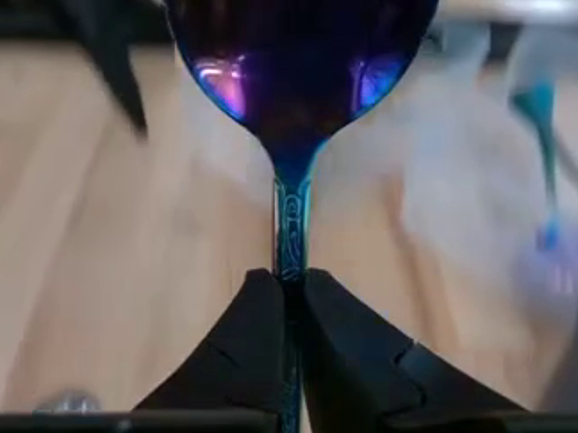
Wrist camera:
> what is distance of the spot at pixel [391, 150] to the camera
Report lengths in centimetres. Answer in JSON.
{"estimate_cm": 43.1}
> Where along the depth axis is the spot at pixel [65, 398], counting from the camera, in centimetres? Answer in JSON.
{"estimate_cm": 27.5}
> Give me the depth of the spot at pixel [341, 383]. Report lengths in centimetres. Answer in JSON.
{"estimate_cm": 7.5}
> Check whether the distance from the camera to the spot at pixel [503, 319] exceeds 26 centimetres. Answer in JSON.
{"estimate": true}
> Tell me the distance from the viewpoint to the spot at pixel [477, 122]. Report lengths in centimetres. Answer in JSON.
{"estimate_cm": 44.4}
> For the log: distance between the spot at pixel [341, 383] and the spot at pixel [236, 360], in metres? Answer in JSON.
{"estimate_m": 0.015}
